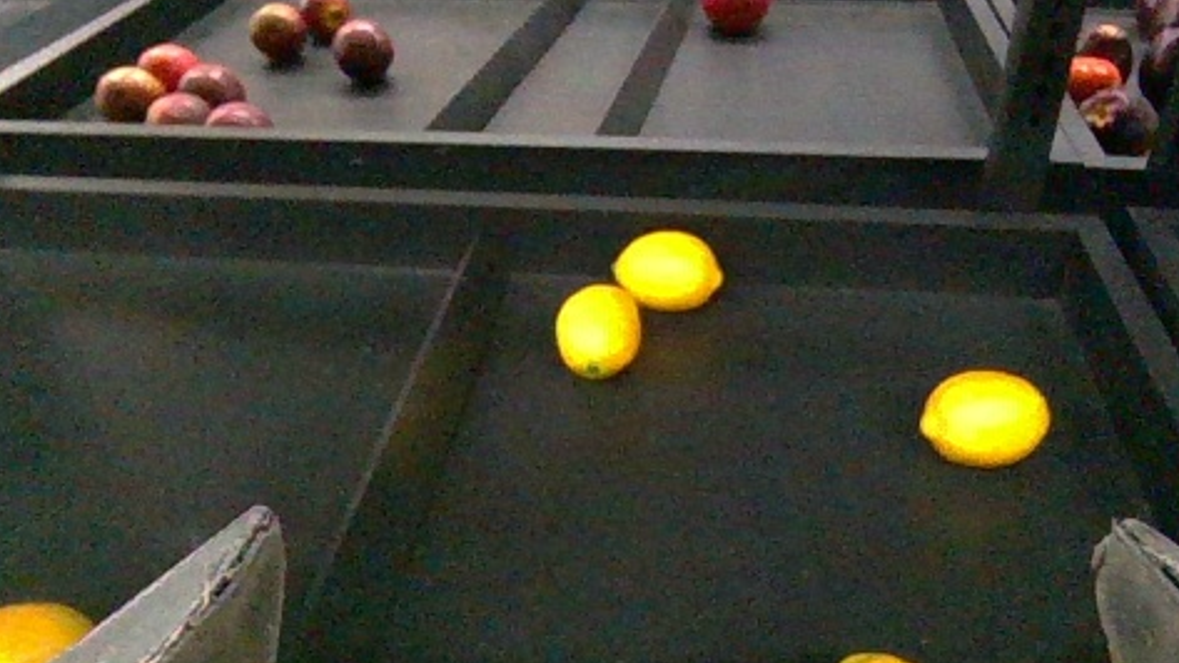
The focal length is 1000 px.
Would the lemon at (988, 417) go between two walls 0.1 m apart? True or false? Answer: true
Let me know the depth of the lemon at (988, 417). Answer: 686 mm
